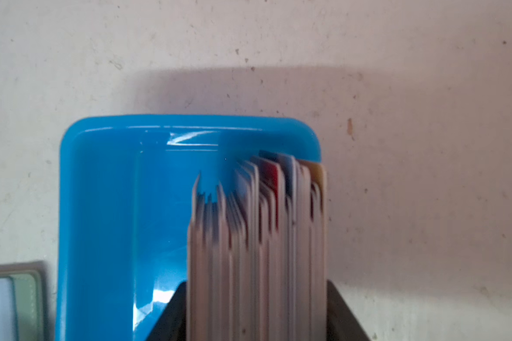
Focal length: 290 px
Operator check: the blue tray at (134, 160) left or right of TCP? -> Left
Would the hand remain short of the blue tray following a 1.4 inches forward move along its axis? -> Yes
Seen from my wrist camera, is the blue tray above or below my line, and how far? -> 0.8 inches up
